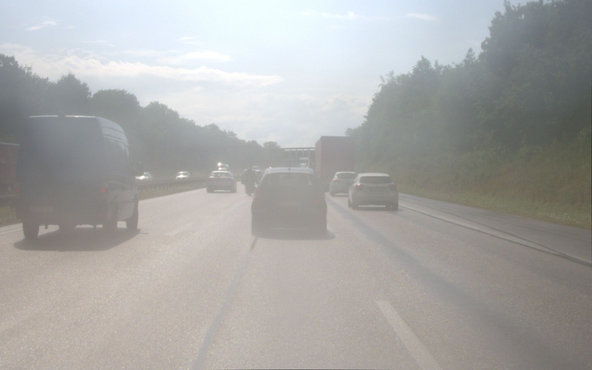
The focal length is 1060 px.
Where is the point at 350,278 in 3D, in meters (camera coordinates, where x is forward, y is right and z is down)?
(14.52, 0.77, 1.33)

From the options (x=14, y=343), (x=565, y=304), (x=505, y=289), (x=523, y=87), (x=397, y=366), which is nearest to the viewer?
(x=397, y=366)

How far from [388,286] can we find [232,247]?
23.1 ft

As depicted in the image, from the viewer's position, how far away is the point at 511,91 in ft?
230

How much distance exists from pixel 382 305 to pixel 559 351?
2.99 metres

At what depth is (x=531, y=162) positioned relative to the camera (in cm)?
6013

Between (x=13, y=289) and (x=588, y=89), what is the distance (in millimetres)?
48864

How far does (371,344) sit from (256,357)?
113cm

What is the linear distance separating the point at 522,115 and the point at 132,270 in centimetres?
6139

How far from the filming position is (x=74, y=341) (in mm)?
9272

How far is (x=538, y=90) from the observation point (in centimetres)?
6375

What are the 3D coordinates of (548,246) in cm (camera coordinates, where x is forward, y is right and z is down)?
(2116, 509, 130)

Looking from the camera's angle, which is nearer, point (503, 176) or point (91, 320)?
point (91, 320)

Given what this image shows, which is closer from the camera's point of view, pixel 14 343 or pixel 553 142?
pixel 14 343

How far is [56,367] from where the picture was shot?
7914 mm

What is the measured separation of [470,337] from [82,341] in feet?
11.2

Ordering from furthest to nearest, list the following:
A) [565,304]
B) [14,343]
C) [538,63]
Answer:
1. [538,63]
2. [565,304]
3. [14,343]

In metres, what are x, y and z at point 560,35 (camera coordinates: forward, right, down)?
(67.52, 17.01, -9.22)

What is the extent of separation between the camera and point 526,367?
8101mm

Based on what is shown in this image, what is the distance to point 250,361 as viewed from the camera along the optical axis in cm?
829

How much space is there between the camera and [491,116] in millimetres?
79777

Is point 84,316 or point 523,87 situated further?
point 523,87

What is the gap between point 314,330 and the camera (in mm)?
9938
